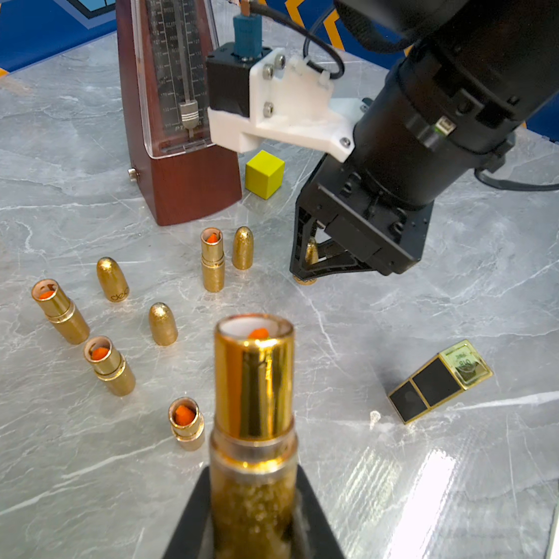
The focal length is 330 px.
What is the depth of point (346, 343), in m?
0.275
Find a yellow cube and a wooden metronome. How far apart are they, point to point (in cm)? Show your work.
Yellow cube: pixel (265, 166), depth ≈ 33.9 cm
Wooden metronome: pixel (186, 172), depth ≈ 29.5 cm
Offset across the image ≈ 7.4 cm
Depth offset = 33.9 − 29.5 = 4.4 cm
Distance = √(offset across the image² + depth offset²) = √(7.4² + 4.4²) = 8.6 cm
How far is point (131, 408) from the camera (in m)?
0.237
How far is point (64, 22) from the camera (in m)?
0.506
